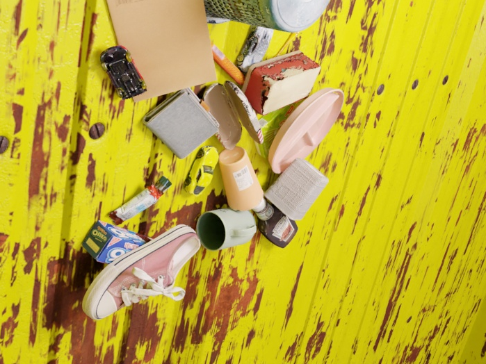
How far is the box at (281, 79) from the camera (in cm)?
126.1
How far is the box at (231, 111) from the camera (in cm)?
122.0
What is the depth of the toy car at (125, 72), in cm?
102.3
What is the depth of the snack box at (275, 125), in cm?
137.4
